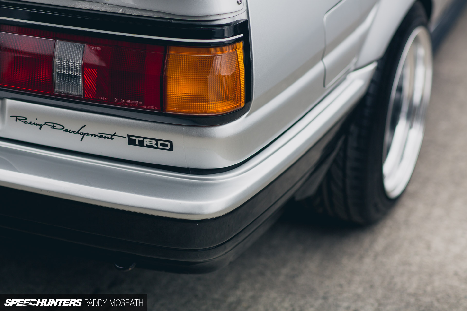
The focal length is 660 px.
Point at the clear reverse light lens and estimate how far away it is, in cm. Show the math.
Position in the image: (68, 68)
Endpoints: (67, 42), (68, 94)
Size in the image = sqrt((68 - 67)^2 + (94 - 42)^2) = 52 px
True size: about 9.0 cm
Depth = focal length * true size / size in the image = 660 * 9.0 / 52 = 114.2 cm
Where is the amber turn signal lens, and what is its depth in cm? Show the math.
Position in the image: (204, 80)
Endpoints: (165, 86), (244, 73)
Size in the image = sqrt((244 - 165)^2 + (86 - 73)^2) = 80 px
True size: about 13.5 cm
Depth = focal length * true size / size in the image = 660 * 13.5 / 80 = 111.4 cm
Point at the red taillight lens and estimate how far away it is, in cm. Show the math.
Position in the image: (123, 75)
Endpoints: (83, 69), (160, 81)
Size in the image = sqrt((160 - 83)^2 + (81 - 69)^2) = 78 px
True size: about 13.1 cm
Depth = focal length * true size / size in the image = 660 * 13.1 / 78 = 110.8 cm
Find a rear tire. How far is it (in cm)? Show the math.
Position in the image: (382, 130)
Endpoints: (347, 220), (425, 13)
Size in the image = sqrt((425 - 347)^2 + (220 - 13)^2) = 221 px
True size: about 58.0 cm
Depth = focal length * true size / size in the image = 660 * 58.0 / 221 = 173.2 cm
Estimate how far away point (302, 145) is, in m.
1.31
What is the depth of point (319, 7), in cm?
129.0
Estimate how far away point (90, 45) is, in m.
1.11
